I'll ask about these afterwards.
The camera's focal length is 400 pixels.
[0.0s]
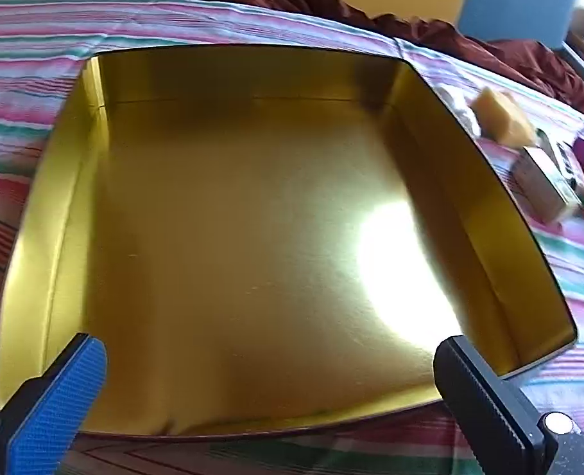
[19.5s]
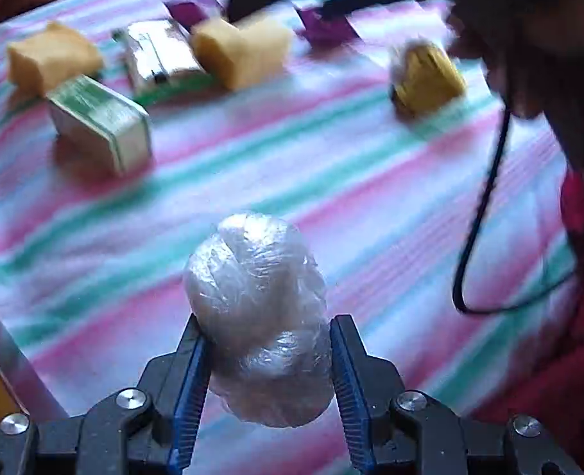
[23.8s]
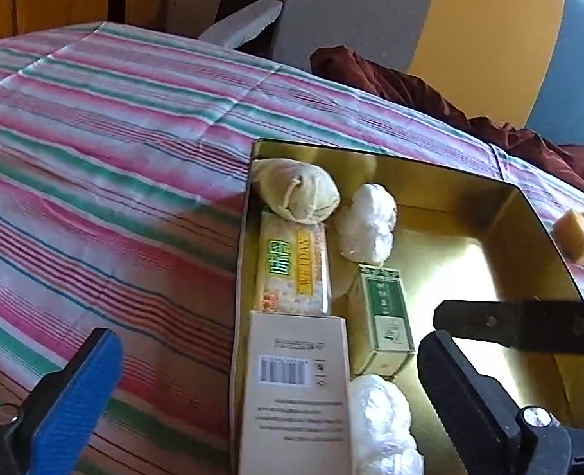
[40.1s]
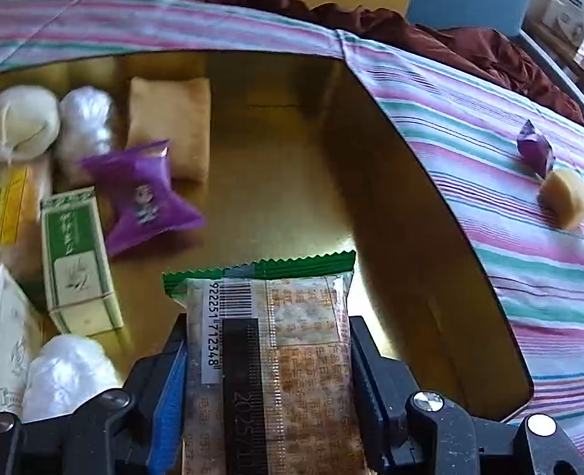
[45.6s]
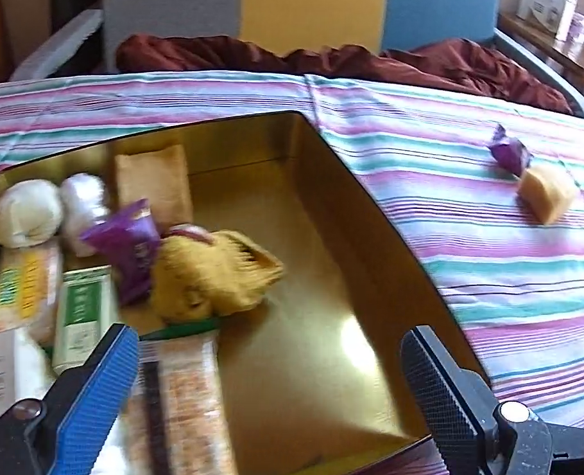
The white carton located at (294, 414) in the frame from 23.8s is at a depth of 6.4 inches.
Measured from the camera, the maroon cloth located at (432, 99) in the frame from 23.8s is 24.2 inches away.
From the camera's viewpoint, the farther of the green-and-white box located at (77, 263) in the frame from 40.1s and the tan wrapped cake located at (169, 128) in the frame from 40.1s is the tan wrapped cake.
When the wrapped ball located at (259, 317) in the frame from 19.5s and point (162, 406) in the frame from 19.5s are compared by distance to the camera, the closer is point (162, 406) in the frame from 19.5s.
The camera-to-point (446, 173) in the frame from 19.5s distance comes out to 9.8 inches.
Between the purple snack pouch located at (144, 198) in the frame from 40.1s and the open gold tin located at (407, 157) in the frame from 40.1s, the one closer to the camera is the purple snack pouch.
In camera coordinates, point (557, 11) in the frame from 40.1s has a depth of 41.0 inches.
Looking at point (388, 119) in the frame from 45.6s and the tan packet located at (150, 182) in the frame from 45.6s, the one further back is point (388, 119) in the frame from 45.6s.
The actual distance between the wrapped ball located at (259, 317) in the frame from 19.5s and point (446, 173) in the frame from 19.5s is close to 7.6 inches.
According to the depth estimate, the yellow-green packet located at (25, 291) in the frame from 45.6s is 8.5 inches from the camera.
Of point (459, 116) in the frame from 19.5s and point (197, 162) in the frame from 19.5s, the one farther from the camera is point (459, 116) in the frame from 19.5s.
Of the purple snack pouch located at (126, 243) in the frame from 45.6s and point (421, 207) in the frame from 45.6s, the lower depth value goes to the purple snack pouch located at (126, 243) in the frame from 45.6s.
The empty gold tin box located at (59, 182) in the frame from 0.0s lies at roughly 8.0 inches from the camera.
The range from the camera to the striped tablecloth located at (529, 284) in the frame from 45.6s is 11.3 inches.
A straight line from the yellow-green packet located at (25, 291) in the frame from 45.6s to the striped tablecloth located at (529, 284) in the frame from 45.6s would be 15.0 inches long.
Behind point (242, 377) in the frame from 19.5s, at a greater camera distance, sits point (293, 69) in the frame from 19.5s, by 7.3 inches.
